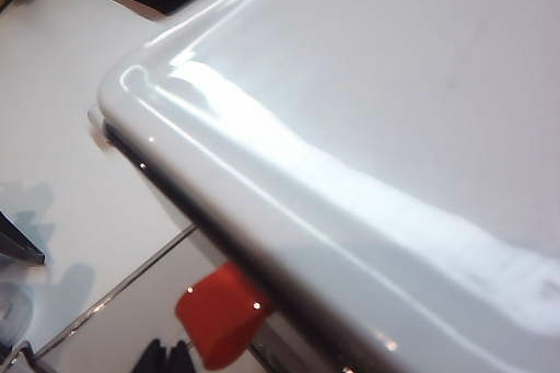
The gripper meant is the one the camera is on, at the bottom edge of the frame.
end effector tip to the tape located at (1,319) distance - 0.248 metres
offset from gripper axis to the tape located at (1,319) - left: 0.125 metres, down: 0.156 metres
